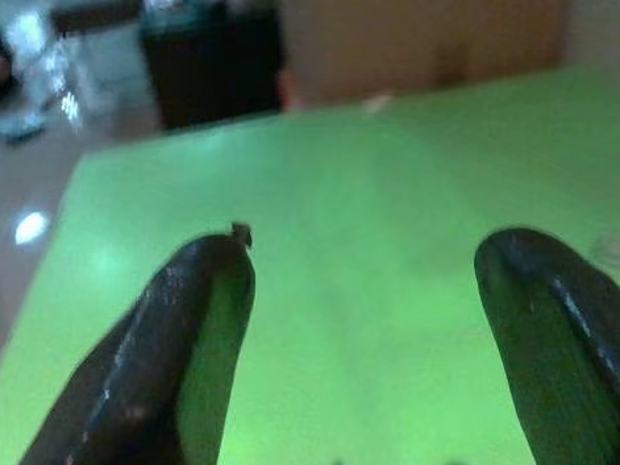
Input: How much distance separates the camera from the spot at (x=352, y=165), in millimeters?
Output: 516 millimeters.
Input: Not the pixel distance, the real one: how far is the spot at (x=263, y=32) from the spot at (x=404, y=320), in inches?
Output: 27.1 inches.
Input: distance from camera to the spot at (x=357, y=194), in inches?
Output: 18.7 inches.
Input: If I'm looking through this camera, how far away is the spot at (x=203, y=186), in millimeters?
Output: 523 millimeters.
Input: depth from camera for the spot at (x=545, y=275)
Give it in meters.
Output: 0.076 meters.
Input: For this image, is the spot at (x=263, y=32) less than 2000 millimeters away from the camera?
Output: Yes.
